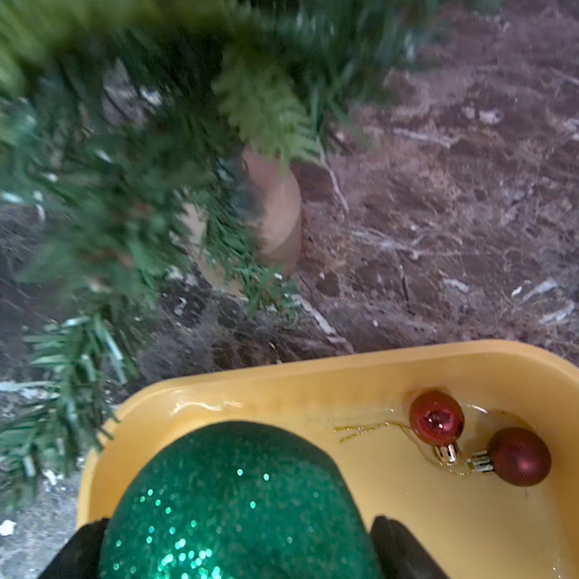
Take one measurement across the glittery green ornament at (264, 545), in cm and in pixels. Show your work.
Real size ≈ 4.7 cm
Edge pixels: (103, 545), (372, 545)
Size in the image = 372 − 103 = 269 px
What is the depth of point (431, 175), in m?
0.304
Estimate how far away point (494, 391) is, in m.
0.231
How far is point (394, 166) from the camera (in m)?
0.311
